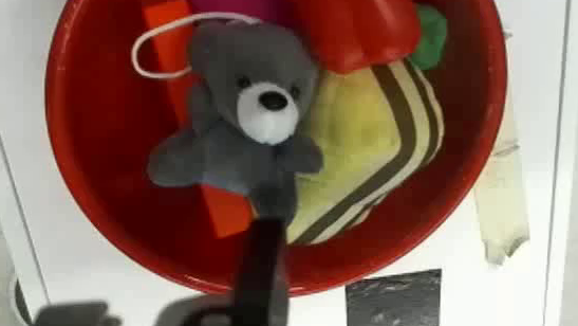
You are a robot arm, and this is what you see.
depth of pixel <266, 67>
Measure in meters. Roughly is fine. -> 0.24 meters.
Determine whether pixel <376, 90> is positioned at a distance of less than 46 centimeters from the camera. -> Yes.
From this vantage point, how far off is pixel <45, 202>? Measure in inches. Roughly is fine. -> 13 inches.
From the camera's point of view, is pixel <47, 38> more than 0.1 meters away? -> Yes.
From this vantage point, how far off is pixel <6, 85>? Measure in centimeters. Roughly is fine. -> 31 centimeters.
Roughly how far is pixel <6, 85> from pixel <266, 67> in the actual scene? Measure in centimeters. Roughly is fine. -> 12 centimeters.
